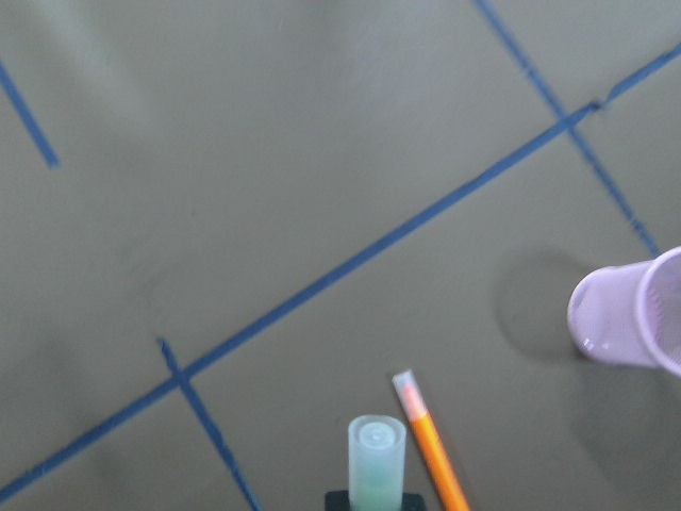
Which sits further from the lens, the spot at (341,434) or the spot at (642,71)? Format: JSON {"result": "spot at (642,71)"}
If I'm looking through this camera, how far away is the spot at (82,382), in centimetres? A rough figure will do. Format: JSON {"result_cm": 42}
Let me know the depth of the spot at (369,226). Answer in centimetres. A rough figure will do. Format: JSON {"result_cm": 46}
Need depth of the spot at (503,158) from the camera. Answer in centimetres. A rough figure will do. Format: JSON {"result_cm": 48}
